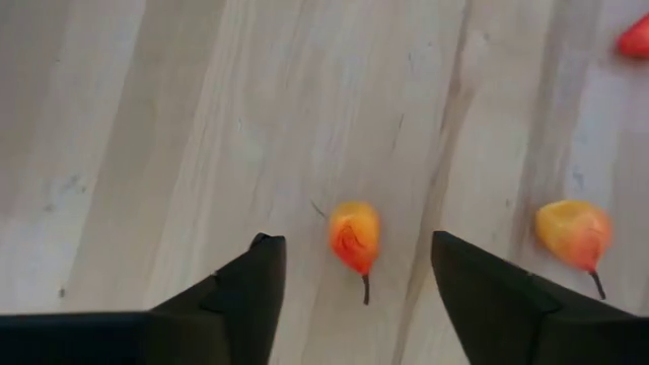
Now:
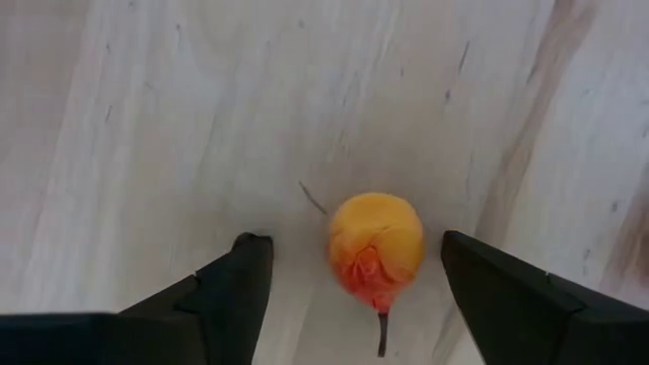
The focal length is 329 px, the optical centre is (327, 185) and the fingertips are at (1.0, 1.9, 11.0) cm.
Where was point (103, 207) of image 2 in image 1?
[199, 220]
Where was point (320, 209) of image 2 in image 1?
[323, 215]
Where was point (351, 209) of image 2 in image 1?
[339, 210]
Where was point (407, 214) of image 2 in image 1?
[370, 211]
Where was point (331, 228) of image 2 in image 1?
[329, 223]
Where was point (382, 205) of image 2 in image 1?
[356, 206]
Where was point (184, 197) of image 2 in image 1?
[244, 213]
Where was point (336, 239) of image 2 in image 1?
[330, 228]
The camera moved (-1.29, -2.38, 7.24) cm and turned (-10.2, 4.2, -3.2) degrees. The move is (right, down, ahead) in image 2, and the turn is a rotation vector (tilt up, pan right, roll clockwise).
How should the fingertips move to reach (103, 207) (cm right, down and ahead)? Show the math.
In image 1: (199, 220)
Lens distortion: small
Without the rotation = (199, 220) rotated by (10.2, -4.2, 3.2) degrees = (170, 153)
Disparity in x = 170 − 103 = 67 px
Pixels from centre = 170 − 327 = -157 px
Depth = (focal length × move right − pixels from centre × move ahead) ÷ disparity = (329 × (-1.29) − (-157) × 7.24) ÷ 67 = (-424.41 − (-1136.68)) ÷ 67 = 712.27 ÷ 67 = 10.6 cm
Right of the camera = (x − centre x) × depth ÷ focal length = (103 − 327) × 10.6 ÷ 329 = -7.2 cm
Down from the camera = (y − centre y) × depth ÷ focal length = (207 − 185) × 10.6 ÷ 329 = 0.7 cm
From the fingertips = (right, down, depth) − fingertips = (-7.2, 0.7, 10.6) − (1.0, 1.9, 11.0) = (-8.2, -1.2, -0.4) cm
If I closed now, would that point be between the fingertips? no
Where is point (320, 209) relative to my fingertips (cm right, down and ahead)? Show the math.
In image 1: (323, 215)
Lens distortion: small
Without the rotation = (323, 215) rotated by (10.2, -4.2, 3.2) degrees = (299, 155)
Disparity in y = 155 − 209 = -54 px
Pixels from centre = 155 − 185 = -30 px
Depth = (focal length × move down − pixels from centre × move ahead) ÷ disparity = (329 × (-2.38) − (-30) × 7.24) ÷ (-54) = (-783.02 − (-217.2)) ÷ (-54) = -565.82 ÷ (-54) = 10.5 cm
Right of the camera = (x − centre x) × depth ÷ focal length = (320 − 327) × 10.5 ÷ 329 = -0.2 cm
Down from the camera = (y − centre y) × depth ÷ focal length = (209 − 185) × 10.5 ÷ 329 = 0.8 cm
From the fingertips = (right, down, depth) − fingertips = (-0.2, 0.8, 10.5) − (1.0, 1.9, 11.0) = (-1.2, -1.1, -0.5) cm
If I closed now, would that point be between the fingertips? maybe
